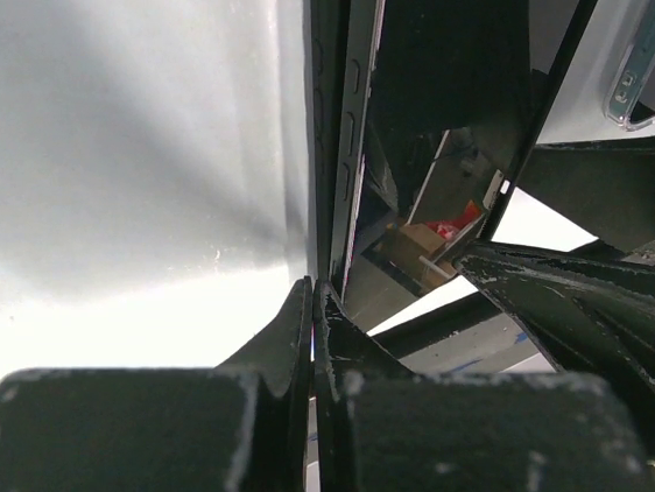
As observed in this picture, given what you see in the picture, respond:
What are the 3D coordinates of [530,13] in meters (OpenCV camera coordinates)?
(0.047, -0.054, 0.105)

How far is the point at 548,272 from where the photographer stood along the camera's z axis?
0.407ft

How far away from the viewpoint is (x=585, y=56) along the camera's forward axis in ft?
0.48

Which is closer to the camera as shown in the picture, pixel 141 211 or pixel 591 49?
pixel 141 211

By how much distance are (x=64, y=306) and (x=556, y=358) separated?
0.481 feet

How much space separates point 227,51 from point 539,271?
0.10m

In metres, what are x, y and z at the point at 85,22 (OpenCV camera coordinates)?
(-0.044, -0.040, 0.080)

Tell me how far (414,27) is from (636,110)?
0.400ft

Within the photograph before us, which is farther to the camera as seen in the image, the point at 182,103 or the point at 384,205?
the point at 384,205

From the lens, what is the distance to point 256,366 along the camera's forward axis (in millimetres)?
80

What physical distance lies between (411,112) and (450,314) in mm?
187

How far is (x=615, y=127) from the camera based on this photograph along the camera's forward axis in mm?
188

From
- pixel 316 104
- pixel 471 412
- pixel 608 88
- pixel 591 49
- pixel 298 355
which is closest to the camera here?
pixel 471 412

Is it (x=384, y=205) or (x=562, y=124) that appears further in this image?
(x=562, y=124)

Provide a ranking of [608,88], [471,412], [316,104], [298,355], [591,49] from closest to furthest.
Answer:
1. [471,412]
2. [298,355]
3. [316,104]
4. [591,49]
5. [608,88]

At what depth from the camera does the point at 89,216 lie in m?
0.11

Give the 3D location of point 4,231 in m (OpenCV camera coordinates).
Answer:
(-0.075, -0.003, 0.103)

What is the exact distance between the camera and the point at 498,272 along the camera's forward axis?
13.5 centimetres

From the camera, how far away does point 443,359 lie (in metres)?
0.31

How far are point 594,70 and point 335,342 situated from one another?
0.14 metres

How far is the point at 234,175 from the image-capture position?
12.1 cm

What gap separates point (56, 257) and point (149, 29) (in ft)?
0.21

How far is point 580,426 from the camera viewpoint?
0.03 metres
